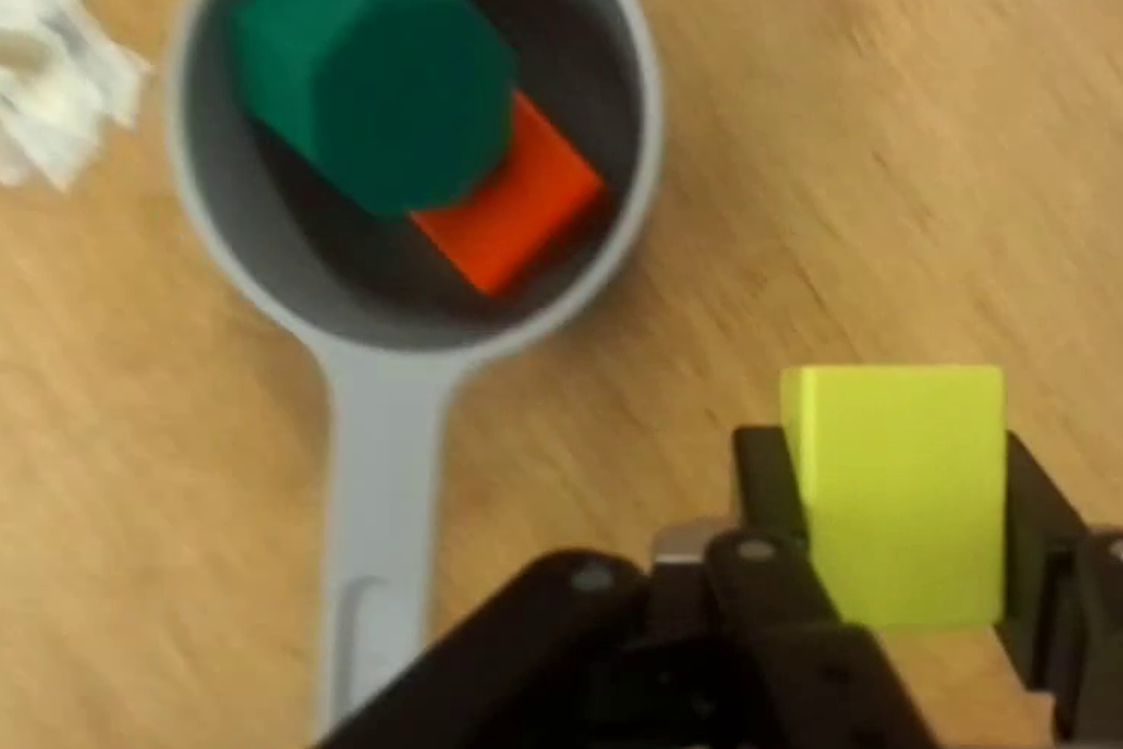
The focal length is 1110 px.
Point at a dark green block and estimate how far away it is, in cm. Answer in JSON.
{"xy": [381, 81], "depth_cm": 18.2}
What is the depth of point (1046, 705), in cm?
25.6
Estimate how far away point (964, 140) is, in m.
0.25
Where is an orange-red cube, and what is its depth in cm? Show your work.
Location: (516, 203)
Edge pixels: (447, 257), (569, 141)
Size in the image = √((569 − 447)² + (257 − 141)²) = 168 px
Actual size ≈ 3.3 cm
Distance from the camera = focal length × actual size / size in the image = 1110 × 3.3 / 168 = 21.8 cm
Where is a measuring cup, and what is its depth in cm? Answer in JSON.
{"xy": [403, 355], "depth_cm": 19.1}
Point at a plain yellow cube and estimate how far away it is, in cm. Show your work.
Location: (904, 498)
Edge pixels: (894, 366), (894, 629)
Size in the image = 629 − 366 = 263 px
Actual size ≈ 3.6 cm
Distance from the camera = focal length × actual size / size in the image = 1110 × 3.6 / 263 = 15.2 cm
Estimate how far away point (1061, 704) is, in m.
0.13
